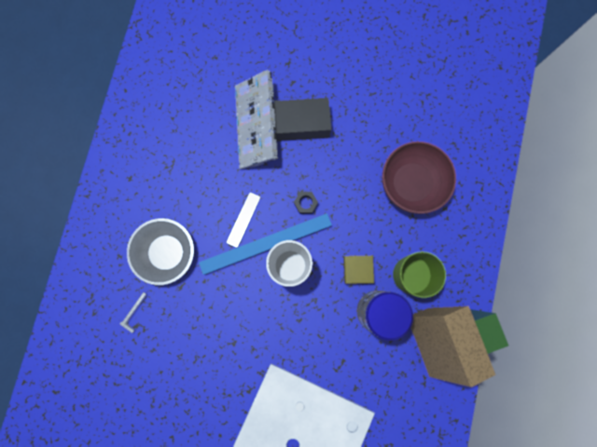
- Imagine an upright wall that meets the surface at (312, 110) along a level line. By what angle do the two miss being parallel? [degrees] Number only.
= 90
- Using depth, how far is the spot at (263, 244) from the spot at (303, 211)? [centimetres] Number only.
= 9.2
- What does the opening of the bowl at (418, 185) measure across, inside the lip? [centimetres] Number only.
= 12.3
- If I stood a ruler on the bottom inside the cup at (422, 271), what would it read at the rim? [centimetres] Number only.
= 6.9
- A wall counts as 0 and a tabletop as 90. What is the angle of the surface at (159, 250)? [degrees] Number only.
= 90
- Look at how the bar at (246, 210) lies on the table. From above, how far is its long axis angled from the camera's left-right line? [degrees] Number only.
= 66
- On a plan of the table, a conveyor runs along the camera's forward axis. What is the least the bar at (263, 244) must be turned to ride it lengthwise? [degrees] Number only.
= 67
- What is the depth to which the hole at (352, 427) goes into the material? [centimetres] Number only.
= 0.9
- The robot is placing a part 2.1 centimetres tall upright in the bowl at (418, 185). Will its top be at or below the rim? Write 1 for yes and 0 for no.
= 1
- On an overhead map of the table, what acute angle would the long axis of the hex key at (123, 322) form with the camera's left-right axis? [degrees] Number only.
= 56
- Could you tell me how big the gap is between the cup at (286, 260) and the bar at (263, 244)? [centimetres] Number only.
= 1.1
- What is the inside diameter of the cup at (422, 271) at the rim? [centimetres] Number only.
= 7.2
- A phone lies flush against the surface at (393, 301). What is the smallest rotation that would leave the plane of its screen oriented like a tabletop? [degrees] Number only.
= 0
